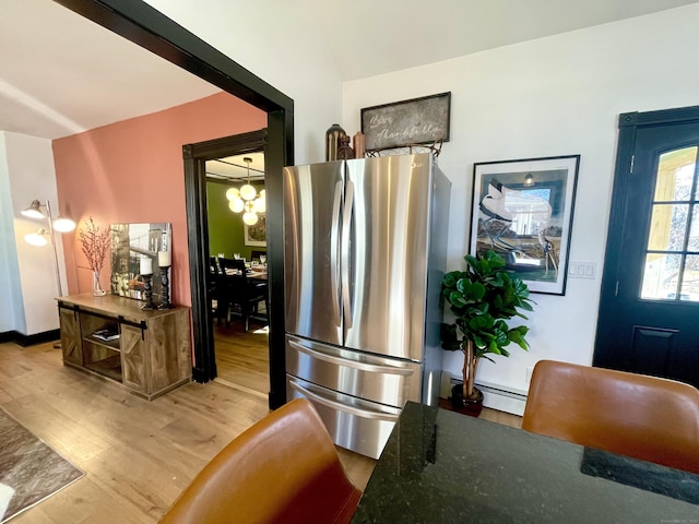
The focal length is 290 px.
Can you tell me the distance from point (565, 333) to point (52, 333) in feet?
17.7

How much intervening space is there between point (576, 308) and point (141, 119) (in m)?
3.93

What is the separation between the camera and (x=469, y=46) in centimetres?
205

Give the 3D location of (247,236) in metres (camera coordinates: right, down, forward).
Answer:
(-2.31, -0.58, 6.63)

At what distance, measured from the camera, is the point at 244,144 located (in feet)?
7.38

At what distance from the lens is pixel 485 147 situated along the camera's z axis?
2133mm

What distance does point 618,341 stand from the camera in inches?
74.3

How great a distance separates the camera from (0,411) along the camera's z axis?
7.26ft

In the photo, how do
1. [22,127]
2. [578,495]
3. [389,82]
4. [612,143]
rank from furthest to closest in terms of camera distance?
[22,127] → [389,82] → [612,143] → [578,495]

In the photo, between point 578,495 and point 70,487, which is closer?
point 578,495

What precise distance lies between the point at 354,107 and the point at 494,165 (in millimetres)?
1256

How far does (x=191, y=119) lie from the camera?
2480 millimetres

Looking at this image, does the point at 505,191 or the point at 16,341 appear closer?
the point at 505,191

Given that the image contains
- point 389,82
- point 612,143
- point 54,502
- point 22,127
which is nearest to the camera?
point 54,502

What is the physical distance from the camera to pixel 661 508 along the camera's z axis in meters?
0.60

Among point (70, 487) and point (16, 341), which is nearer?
point (70, 487)

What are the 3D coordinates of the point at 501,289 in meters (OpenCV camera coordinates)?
(0.98, 0.18, 1.88)

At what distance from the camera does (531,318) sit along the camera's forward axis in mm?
2100

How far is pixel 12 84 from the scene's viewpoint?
2275mm

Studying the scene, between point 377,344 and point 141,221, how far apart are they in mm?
2643

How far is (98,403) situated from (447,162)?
336 centimetres

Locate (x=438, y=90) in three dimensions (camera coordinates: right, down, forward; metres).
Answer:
(0.68, -1.31, 2.23)

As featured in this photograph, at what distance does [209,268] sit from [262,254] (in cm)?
323
